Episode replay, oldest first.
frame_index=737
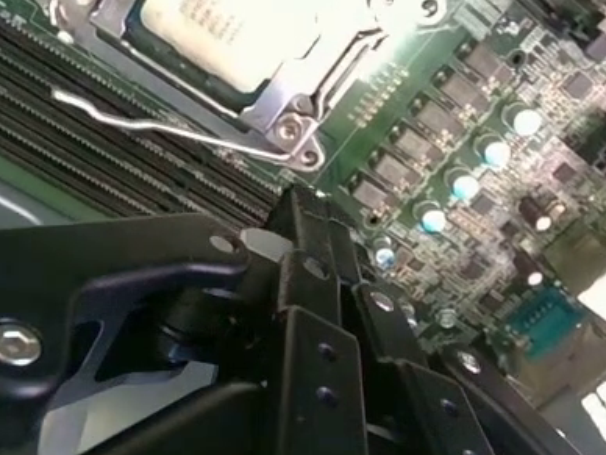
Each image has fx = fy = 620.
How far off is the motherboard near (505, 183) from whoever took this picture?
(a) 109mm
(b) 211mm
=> b
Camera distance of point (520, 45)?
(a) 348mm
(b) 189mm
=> b
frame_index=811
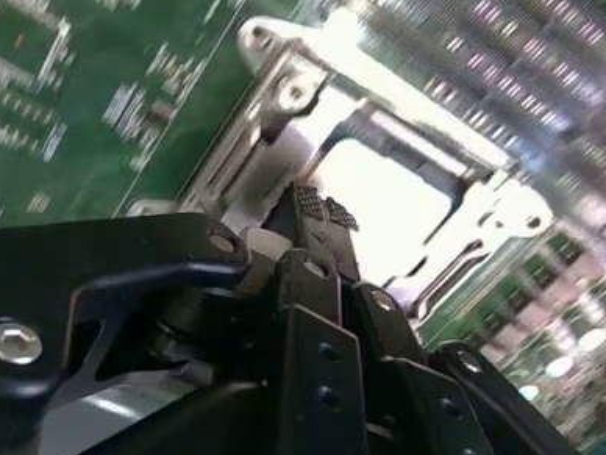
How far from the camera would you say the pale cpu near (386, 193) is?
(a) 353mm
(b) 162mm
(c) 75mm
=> b
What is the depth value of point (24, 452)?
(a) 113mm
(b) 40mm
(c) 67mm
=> c
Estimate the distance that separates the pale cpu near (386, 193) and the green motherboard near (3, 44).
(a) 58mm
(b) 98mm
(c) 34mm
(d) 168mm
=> b
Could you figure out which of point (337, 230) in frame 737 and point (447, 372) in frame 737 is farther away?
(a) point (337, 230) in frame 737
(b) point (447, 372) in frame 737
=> a
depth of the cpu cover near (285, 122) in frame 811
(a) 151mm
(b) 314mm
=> a
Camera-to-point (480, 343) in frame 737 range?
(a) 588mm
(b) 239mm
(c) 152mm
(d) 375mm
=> b
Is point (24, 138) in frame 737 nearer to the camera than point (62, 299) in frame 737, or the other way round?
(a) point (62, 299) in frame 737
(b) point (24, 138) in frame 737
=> a
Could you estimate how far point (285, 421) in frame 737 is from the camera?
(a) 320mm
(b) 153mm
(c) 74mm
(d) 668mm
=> c
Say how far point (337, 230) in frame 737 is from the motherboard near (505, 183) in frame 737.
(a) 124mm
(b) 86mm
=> b
